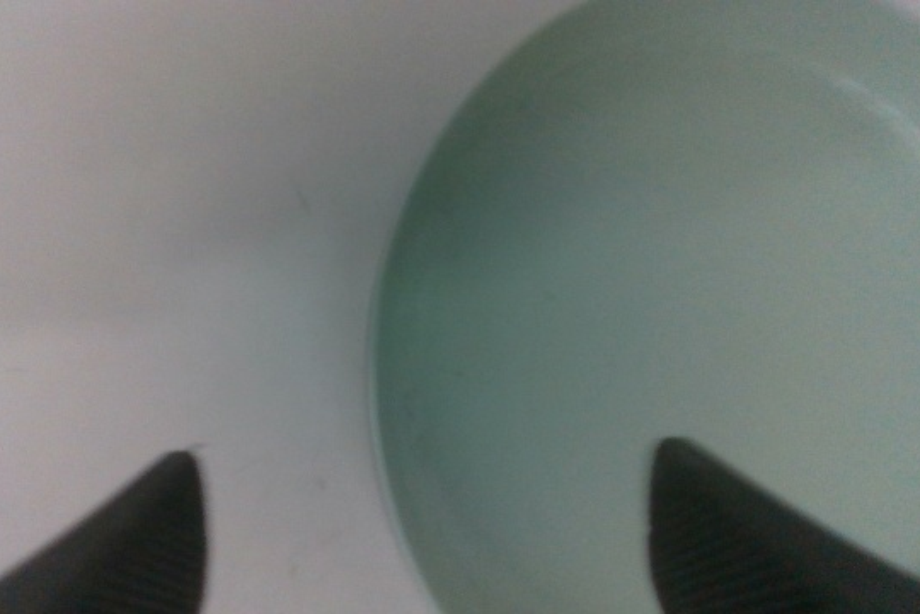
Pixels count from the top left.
The TCP, moving up or down in the tool frame to center on the mint green bowl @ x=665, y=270, needs to go 1 cm up.
The forward offset of the mint green bowl from the gripper's fingertips along the gripper's pointing direction is 9 cm.
Centering the tool tip on the mint green bowl calls for a sideways translation of 7 cm to the right.
